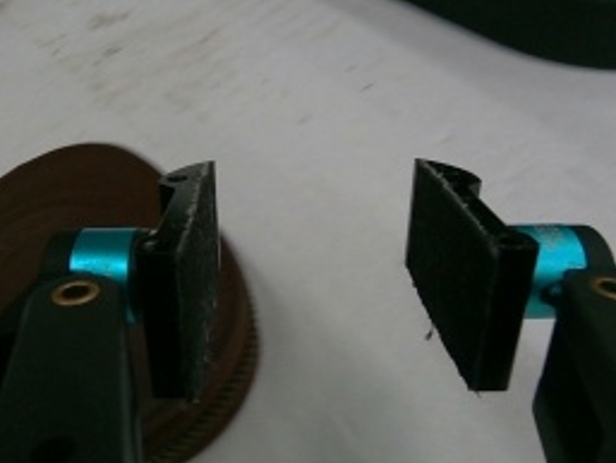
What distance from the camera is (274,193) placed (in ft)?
0.616

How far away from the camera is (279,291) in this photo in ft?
0.536

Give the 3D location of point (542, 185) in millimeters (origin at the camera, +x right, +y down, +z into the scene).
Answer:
(79, -15, 183)

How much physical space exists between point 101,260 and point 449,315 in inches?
2.38

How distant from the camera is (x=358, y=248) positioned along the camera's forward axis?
17.2cm

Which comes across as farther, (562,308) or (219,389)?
(219,389)

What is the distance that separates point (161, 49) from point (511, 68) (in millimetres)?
158

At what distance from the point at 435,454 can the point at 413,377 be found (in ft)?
0.066

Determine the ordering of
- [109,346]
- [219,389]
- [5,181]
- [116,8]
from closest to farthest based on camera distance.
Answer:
[109,346] → [219,389] → [5,181] → [116,8]

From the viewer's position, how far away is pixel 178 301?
77 mm

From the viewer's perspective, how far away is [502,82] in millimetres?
216

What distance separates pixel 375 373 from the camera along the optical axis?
0.480 feet

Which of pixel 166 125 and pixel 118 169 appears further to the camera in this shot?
pixel 166 125

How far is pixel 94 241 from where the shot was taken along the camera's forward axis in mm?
82

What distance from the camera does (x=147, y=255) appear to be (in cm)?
7.6

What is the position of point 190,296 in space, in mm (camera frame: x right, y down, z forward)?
(-19, 10, 83)

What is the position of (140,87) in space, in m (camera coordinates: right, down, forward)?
(-0.076, -0.065, 0.230)

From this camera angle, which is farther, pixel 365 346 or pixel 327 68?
pixel 327 68

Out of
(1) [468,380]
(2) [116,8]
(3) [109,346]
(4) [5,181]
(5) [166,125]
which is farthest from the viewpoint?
(2) [116,8]

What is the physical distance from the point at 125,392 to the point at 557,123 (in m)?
0.191

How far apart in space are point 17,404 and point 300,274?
0.117m

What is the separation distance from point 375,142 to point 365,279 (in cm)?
6.0

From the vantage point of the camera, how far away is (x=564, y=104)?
0.206 meters
